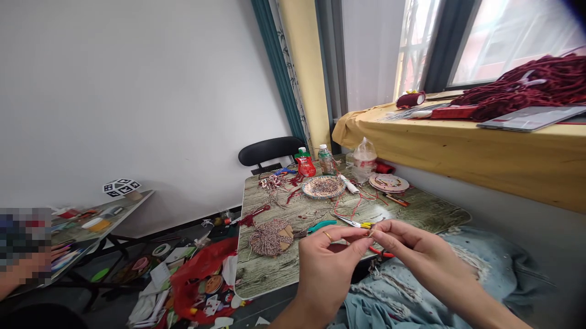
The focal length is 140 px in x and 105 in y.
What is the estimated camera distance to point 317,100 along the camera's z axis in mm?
733

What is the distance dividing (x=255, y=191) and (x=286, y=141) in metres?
0.539

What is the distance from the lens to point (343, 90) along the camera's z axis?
0.705 meters

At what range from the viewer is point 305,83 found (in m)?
0.677

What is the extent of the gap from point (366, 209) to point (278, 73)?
98.0 cm

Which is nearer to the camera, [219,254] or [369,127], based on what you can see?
[369,127]

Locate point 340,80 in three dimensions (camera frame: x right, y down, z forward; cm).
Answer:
(22.6, -53.5, 68.5)

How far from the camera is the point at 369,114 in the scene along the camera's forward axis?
0.688 metres

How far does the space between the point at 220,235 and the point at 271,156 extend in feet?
3.060

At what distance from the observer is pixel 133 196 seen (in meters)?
1.010

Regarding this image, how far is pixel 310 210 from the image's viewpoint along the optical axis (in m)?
0.543

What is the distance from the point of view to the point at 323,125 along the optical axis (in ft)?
2.727

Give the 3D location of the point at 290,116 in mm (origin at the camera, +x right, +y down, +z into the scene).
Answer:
(-15, -426, 957)

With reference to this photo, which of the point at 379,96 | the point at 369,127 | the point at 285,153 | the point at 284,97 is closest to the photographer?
the point at 369,127

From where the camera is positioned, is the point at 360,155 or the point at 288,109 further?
the point at 288,109

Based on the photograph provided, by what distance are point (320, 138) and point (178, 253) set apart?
63.41 inches

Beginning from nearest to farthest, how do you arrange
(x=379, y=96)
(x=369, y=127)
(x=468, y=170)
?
(x=468, y=170)
(x=369, y=127)
(x=379, y=96)

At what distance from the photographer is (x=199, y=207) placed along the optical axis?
148.1cm

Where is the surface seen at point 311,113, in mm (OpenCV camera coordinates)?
(97, -370, 775)

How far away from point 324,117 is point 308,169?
0.394m

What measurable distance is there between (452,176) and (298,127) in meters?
0.782

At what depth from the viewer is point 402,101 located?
2.174 feet

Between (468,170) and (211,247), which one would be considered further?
(211,247)
